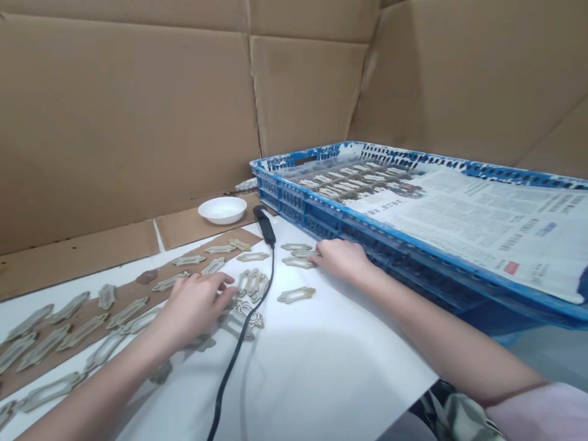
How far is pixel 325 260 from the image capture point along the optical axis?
1.010 ft

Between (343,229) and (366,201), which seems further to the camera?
(366,201)

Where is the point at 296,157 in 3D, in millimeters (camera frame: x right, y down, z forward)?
(3, -256, 592)

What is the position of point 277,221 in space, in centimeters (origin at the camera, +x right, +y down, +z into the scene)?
(-4.5, 0.4, 49.4)

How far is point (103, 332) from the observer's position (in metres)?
0.239

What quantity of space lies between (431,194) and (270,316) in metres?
0.435

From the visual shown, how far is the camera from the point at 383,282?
265 millimetres

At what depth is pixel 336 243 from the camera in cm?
30.8

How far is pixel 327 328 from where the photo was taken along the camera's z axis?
0.275 metres

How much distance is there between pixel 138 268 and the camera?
1.114ft

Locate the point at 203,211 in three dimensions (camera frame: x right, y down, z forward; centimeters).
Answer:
(-21.7, -2.9, 44.1)

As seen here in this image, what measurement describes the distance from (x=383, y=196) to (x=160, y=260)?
486 millimetres

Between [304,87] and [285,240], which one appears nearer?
[285,240]

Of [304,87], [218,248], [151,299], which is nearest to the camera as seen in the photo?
[151,299]

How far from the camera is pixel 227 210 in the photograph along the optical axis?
45.1 centimetres

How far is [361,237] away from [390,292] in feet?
0.384

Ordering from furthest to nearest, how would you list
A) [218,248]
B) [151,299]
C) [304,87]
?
[304,87], [218,248], [151,299]

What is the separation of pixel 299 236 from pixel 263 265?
123 mm

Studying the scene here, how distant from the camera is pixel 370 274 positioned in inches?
10.63

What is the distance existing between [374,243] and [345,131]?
0.579m

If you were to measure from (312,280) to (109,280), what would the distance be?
0.366 metres

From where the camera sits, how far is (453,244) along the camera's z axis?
0.297 m
